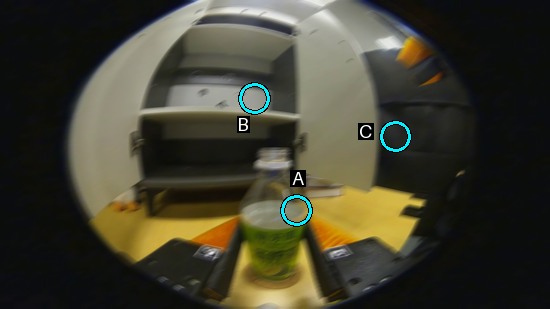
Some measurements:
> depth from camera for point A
4.0 inches
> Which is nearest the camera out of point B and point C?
Point B
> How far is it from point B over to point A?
25.1 inches
